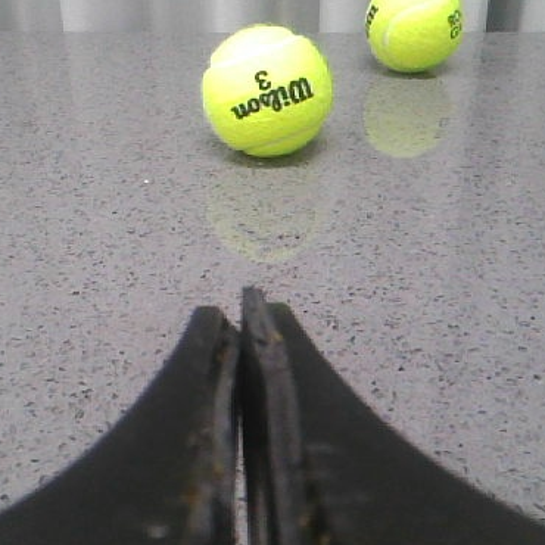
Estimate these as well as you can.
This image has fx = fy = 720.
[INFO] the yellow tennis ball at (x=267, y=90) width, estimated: 65 mm
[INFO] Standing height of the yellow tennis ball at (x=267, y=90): 62 mm
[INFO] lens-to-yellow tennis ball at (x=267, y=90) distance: 348 mm
